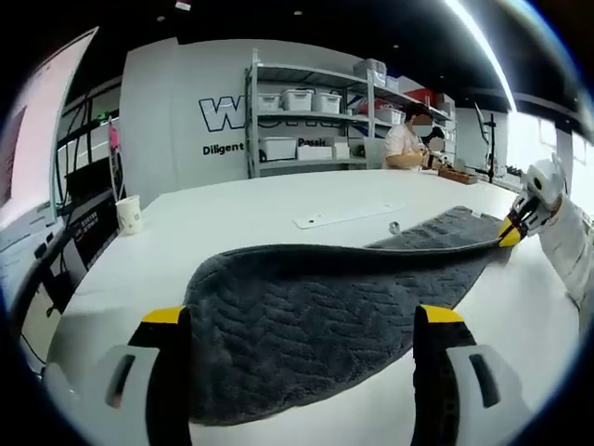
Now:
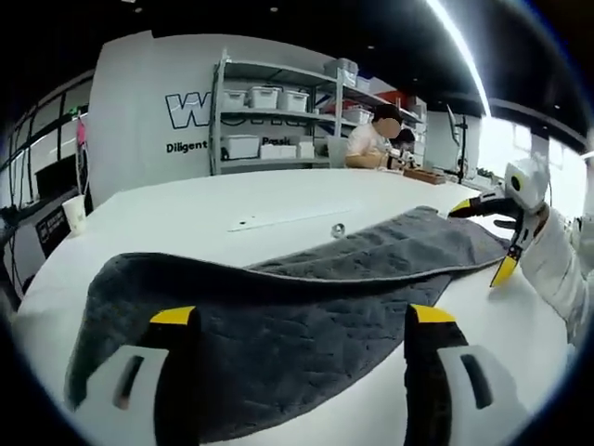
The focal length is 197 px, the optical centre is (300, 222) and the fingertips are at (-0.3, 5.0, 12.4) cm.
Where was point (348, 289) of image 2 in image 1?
[414, 271]
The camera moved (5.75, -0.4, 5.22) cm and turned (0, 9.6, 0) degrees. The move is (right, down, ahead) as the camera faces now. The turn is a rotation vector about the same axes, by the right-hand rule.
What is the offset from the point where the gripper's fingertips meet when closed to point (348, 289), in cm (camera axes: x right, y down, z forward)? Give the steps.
In image 1: (414, 271)
Lens distortion: too large to triangulate
Estimated depth ≈ 17.6 cm
Right of the camera ≈ 4.6 cm
Down from the camera ≈ 6.4 cm
Offset = (right, down, depth) - fingertips = (4.6, 6.4, 17.6) - (-0.3, 5.0, 12.4) = (4.9, 1.4, 5.2) cm
Between the fingers? no
